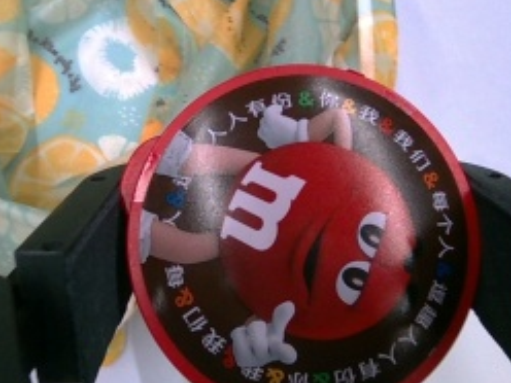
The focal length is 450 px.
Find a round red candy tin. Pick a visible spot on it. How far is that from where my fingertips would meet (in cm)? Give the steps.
Where the fingertips would meet: pixel (288, 184), depth ≈ 11.2 cm
Round red candy tin: pixel (303, 225), depth ≈ 7.0 cm
Forward = object depth − fingertip depth = 7.0 − 11.2 = -4.2 cm
Right of the fingertips ≈ -0.1 cm
Down from the fingertips ≈ 0.4 cm
Distance = √(forward² + right² + down²) = √((-4.2)² + (-0.1)² + 0.4²) = 4.2 cm
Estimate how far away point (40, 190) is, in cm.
21.3
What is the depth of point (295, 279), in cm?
6.9
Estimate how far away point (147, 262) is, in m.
0.069
